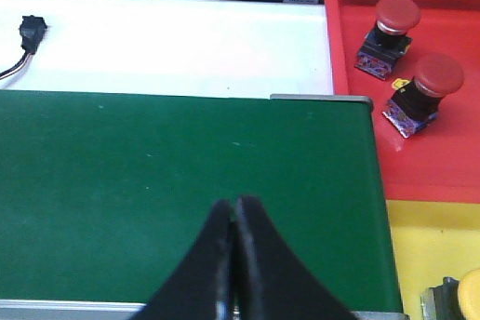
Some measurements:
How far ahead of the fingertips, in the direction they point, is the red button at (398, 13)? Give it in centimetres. Looks like 29.8cm.
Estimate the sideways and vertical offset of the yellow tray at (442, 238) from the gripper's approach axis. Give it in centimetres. To line the gripper up with the yellow tray at (442, 238) in its own frame, it should move 16.1cm to the right and 15.2cm down.
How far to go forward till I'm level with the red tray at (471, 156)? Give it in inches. Something like 10.5in.
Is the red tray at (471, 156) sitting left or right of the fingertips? The answer is right.
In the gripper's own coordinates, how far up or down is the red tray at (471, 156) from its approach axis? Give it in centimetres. The gripper's vertical error to the red tray at (471, 156), expressed in its own frame, is 10.9cm down.
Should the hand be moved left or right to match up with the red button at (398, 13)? Right, no doubt.
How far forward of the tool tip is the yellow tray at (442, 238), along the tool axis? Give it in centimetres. 20.9cm forward.
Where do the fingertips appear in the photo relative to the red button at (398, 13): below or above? In the photo, the fingertips are below the red button at (398, 13).
